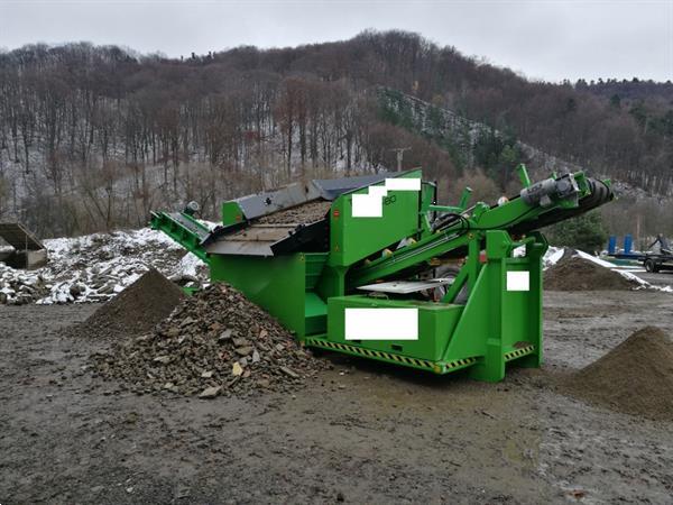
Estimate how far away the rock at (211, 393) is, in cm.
441.0
